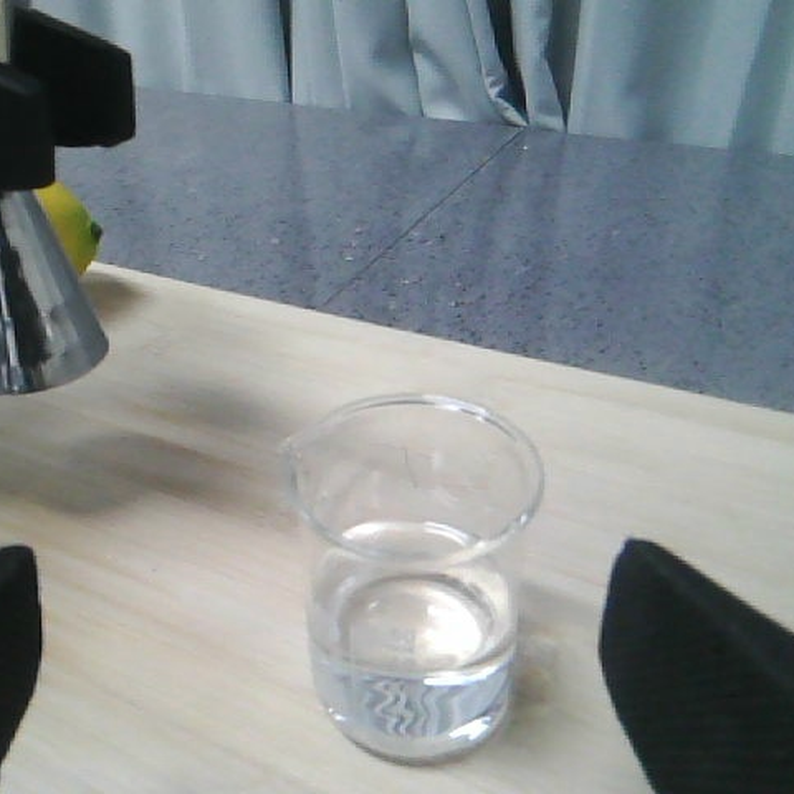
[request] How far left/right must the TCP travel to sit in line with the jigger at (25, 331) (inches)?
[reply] left: 3.1 in
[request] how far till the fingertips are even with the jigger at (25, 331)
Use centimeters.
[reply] approx. 10.1 cm
